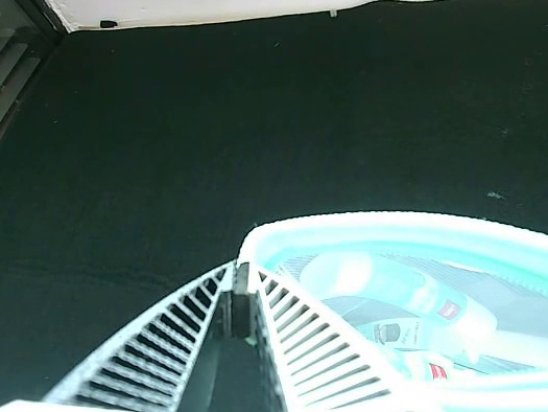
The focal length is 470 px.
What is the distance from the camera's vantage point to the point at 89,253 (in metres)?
0.428

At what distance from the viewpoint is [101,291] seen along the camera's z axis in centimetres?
40.8

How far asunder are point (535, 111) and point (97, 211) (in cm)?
39.3

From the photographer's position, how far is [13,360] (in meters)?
0.401

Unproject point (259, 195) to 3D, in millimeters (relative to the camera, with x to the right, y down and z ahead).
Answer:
(-13, -10, 413)

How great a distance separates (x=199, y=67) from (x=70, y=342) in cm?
29.7

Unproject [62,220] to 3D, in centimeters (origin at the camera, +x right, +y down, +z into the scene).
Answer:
(-20.0, 1.3, 45.1)

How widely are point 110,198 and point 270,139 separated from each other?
0.162m

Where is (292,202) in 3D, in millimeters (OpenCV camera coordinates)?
(16, -3, 399)

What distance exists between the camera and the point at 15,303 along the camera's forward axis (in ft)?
1.389

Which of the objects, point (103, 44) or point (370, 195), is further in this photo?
point (103, 44)

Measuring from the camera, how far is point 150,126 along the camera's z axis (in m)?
0.483

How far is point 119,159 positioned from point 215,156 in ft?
0.333

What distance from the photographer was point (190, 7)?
22.72 inches

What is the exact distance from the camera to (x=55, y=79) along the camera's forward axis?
550mm

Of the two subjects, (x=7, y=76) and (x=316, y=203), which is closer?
(x=316, y=203)

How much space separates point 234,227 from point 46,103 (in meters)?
0.289

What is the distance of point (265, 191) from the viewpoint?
41.3 cm

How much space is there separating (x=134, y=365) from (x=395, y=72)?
15.85 inches

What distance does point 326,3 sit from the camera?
0.530 m

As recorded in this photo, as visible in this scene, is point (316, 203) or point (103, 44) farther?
point (103, 44)
